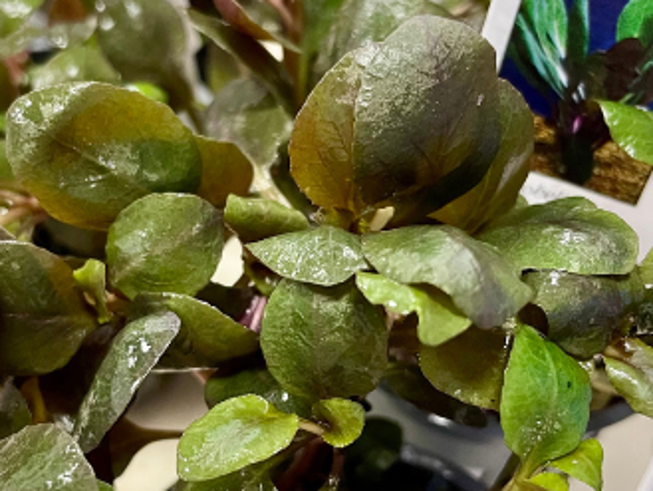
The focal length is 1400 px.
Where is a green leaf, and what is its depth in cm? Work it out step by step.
Pixel: (98, 150)
Edges: (6, 142), (201, 162)
Apparent size = √((201 − 6)² + (162 − 142)²) = 196 px
Real size ≈ 2.7 cm
Depth = focal length × real size / apparent size = 1400 × 2.7 / 196 = 19.3 cm
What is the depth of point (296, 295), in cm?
18.3
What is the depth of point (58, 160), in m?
0.196
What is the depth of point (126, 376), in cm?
18.1
